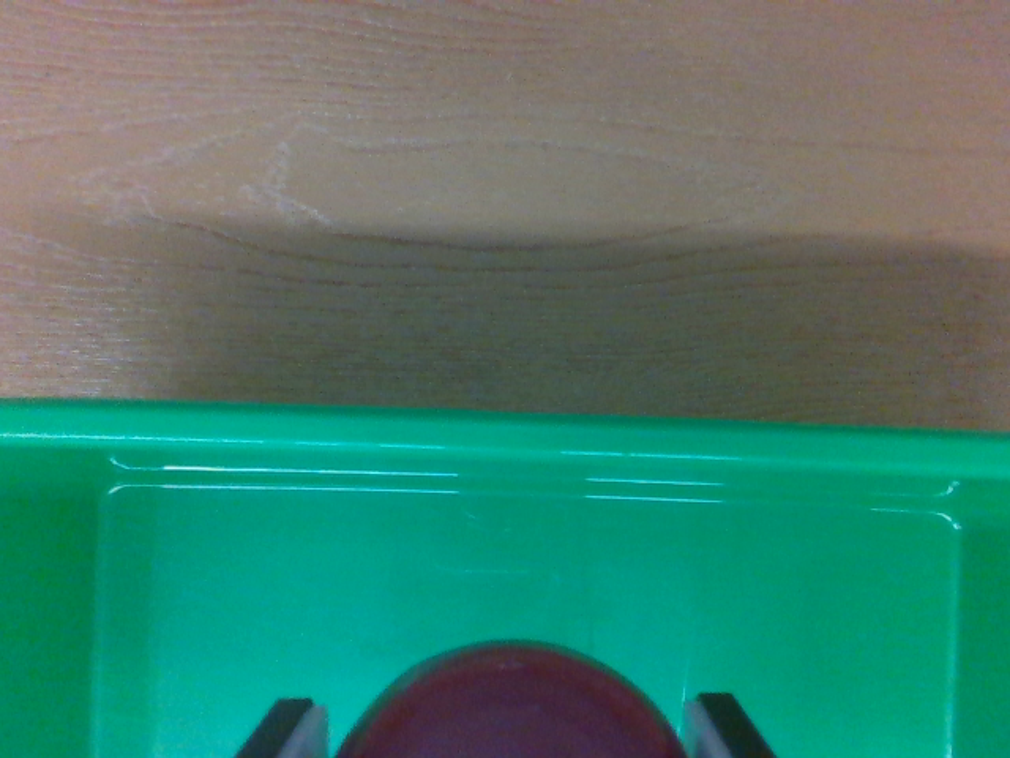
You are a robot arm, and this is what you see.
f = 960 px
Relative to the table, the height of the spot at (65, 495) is 1.0 in.
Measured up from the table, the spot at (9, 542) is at 2.3 in.
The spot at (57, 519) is 1.3 in above the table.
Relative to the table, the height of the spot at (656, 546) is 0.0 in.
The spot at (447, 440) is 5.0 in above the table.
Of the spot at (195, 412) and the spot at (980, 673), the spot at (195, 412) is higher.
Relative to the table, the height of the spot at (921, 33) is 0.0 in.
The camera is 15.3 in above the table.
